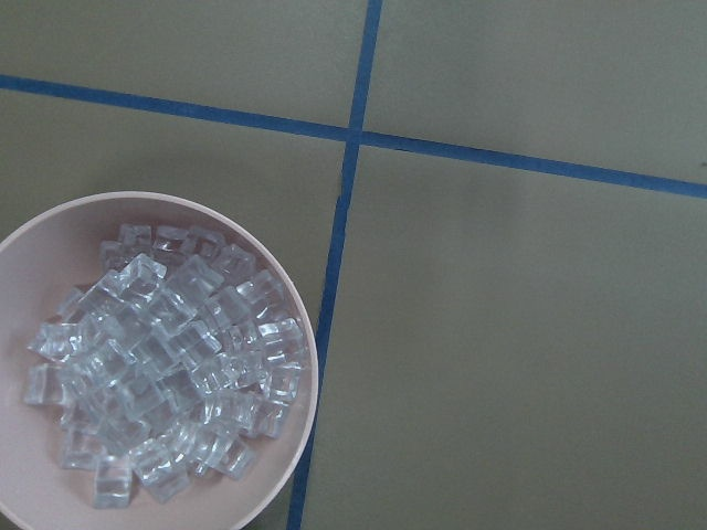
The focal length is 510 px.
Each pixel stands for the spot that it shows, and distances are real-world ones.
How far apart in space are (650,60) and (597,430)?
278mm

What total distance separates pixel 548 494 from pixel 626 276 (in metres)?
0.172

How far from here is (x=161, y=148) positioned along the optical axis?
1.219ft

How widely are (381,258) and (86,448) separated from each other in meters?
0.231

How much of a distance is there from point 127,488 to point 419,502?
0.201 metres

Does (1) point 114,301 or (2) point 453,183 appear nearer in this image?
(1) point 114,301

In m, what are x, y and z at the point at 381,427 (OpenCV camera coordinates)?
(0.020, 0.121, 0.375)

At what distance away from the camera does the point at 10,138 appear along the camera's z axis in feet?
1.211

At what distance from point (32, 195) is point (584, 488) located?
1.505 feet

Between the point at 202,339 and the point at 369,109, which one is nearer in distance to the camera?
the point at 202,339

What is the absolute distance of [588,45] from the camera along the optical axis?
1.239ft

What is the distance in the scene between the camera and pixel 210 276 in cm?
31.5

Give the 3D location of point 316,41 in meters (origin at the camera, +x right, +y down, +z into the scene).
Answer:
(-0.028, -0.163, 0.374)

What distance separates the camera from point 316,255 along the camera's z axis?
1.227ft

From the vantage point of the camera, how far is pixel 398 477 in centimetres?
37.5

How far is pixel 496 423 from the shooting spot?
0.377 metres

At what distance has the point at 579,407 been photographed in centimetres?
37.8

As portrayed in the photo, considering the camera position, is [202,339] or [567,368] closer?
[202,339]

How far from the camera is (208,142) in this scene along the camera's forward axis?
372mm

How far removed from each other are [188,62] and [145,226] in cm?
13.3

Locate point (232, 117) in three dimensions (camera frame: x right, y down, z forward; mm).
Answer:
(-89, -106, 372)
